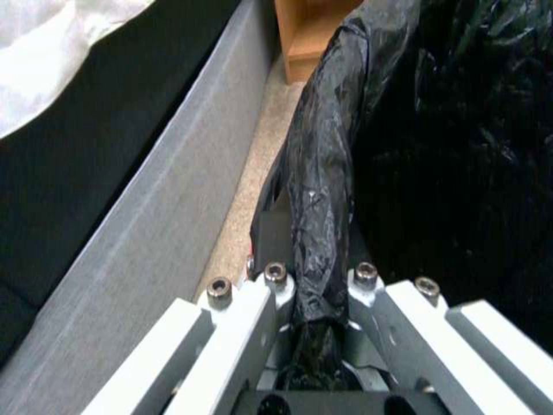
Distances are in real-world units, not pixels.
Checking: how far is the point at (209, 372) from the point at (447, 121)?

That's roughly 17.6 cm.

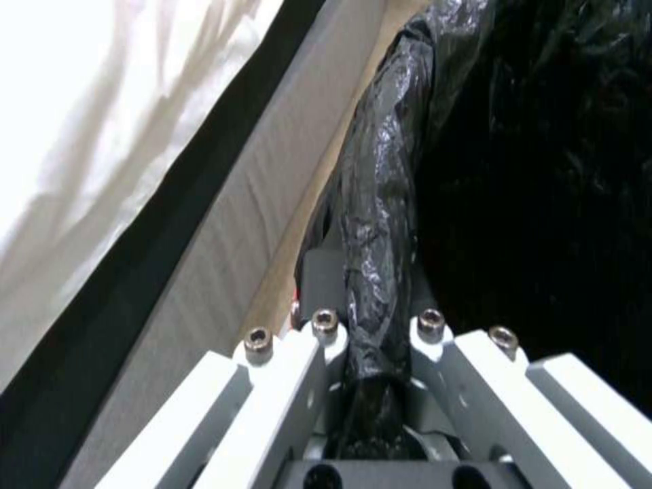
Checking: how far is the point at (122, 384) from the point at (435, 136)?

That's roughly 35.2 cm.

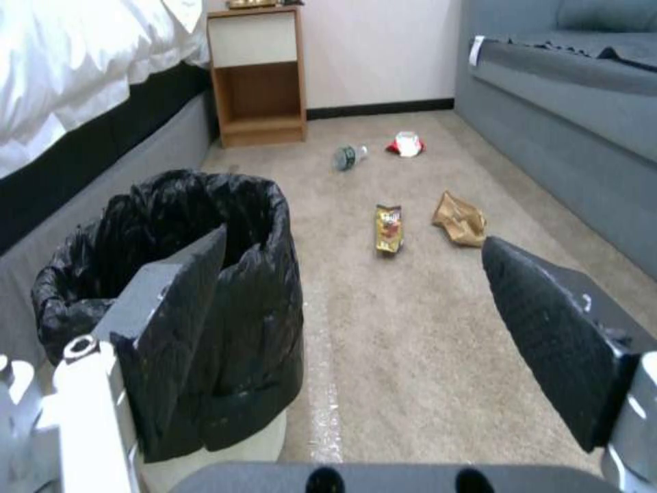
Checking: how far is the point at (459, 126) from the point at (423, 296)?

That's roughly 115.3 cm.

